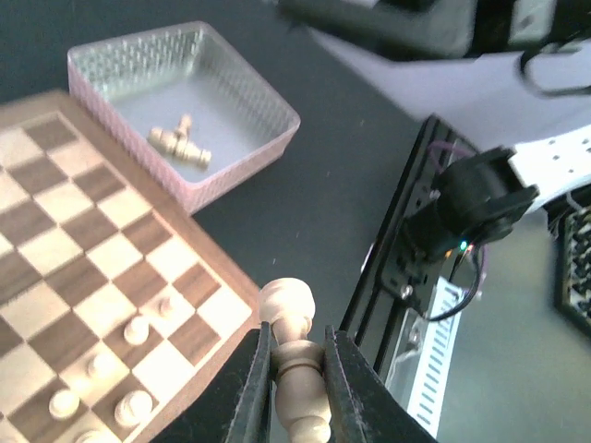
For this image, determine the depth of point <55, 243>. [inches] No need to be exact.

10 inches

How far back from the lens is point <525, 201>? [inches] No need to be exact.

13 inches

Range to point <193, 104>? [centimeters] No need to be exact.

41 centimeters

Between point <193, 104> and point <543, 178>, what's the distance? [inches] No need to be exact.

15 inches

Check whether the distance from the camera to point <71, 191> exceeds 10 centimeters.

yes

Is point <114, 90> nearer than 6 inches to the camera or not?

no

